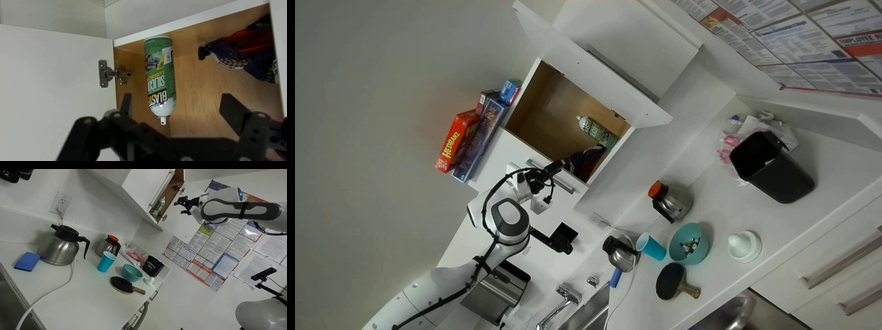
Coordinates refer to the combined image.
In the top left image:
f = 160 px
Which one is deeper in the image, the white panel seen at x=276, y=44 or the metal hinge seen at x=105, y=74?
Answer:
metal hinge
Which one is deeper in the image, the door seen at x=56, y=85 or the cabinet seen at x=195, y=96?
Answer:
cabinet
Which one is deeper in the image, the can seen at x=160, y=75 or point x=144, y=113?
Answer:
point x=144, y=113
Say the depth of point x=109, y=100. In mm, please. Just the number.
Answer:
404
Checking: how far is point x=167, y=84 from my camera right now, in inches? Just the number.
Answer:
13.9
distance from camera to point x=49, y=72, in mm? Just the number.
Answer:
325
